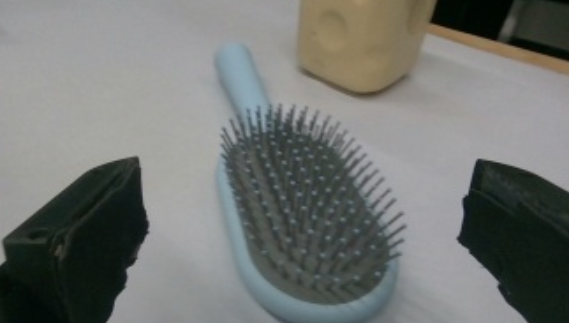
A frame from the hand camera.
Tell me the distance between the camera and the surface at <522, 256>. -> 7.6 cm
The surface at <242, 112> and the surface at <39, 53>: how much farther off is the second one? -> 7.1 cm
Find the difference in distance from the camera, the surface at <53, 145> versus the surface at <152, 209>. -> 3.3 cm
Tell which is farther away: the surface at <6, 187> or the surface at <178, 115>. -> the surface at <178, 115>
How much is the distance from the surface at <53, 145> to the surface at <522, 256>? -> 24.5 cm
How distant is the surface at <152, 209> from the surface at <242, 112>? -> 9.1 cm
I'm wondering how far the surface at <39, 53> is from the surface at <6, 187>. -> 17.9 cm
